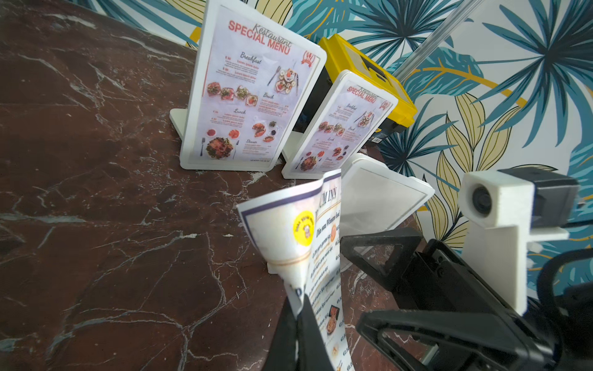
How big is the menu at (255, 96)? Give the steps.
True size ≈ 19.0 cm
Endpoints: (242, 161), (269, 29)
Size in pixels = sqrt((269 - 242)^2 + (161 - 29)^2) = 135 px
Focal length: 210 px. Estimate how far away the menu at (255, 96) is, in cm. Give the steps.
Distance = focal length * true size / size in pixels = 210 * 19.0 / 135 = 29.6 cm
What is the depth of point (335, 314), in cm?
12.9
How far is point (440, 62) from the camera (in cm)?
71.0
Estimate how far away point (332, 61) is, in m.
0.493
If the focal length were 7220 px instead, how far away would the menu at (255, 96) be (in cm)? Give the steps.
Distance = focal length * true size / size in pixels = 7220 * 19.0 / 135 = 1016.1 cm
